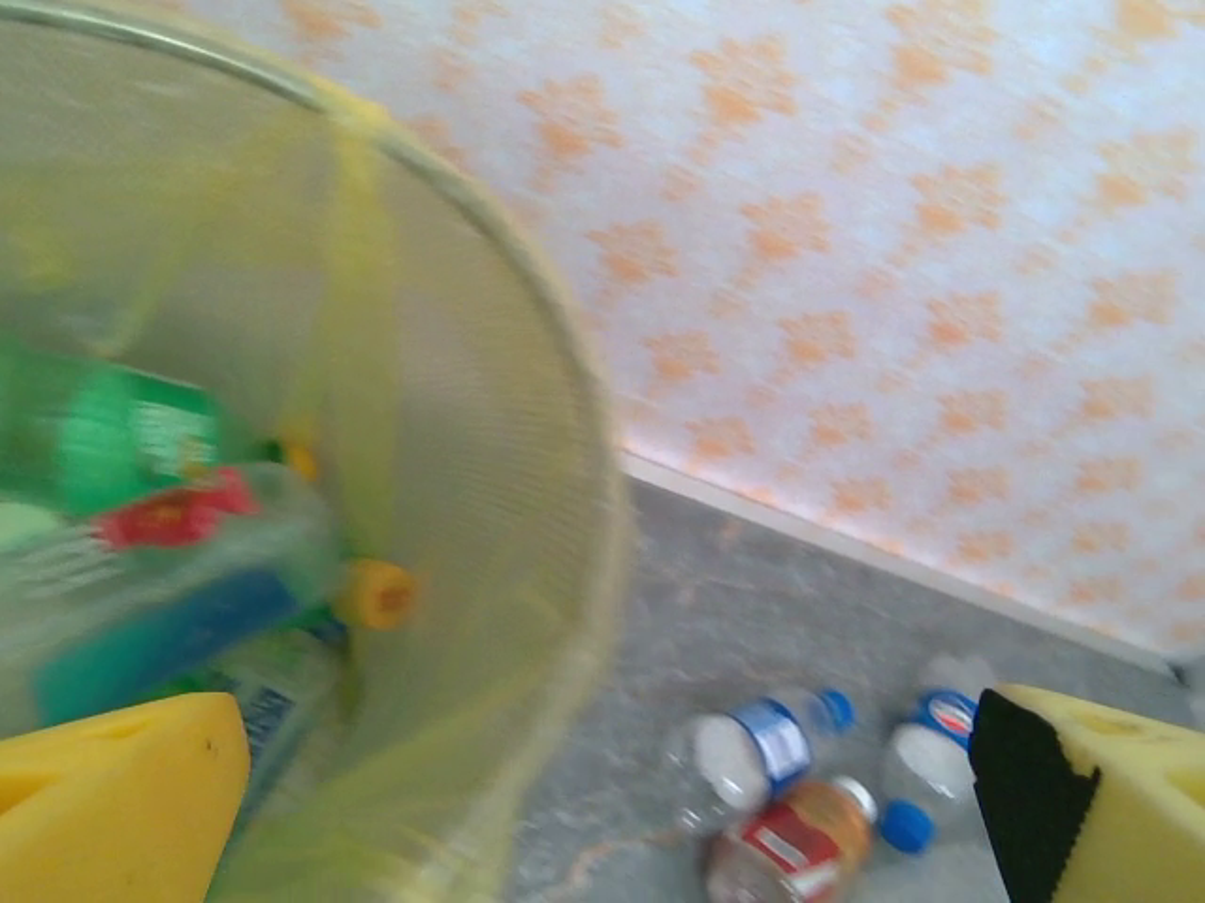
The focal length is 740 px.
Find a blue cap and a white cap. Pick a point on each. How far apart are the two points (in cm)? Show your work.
Blue cap: pixel (906, 826), depth ≈ 48.4 cm
White cap: pixel (855, 789), depth ≈ 48.8 cm
Offset across the image ≈ 4.0 cm
Depth offset = 48.8 - 48.4 = 0.4 cm
Distance = √(offset across the image² + depth offset²) = √(4.0² + 0.4²) = 4.0 cm
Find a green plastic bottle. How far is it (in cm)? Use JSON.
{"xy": [98, 433], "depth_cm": 28.9}
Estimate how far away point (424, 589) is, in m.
0.316
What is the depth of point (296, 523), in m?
0.304
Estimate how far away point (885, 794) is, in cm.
52.3
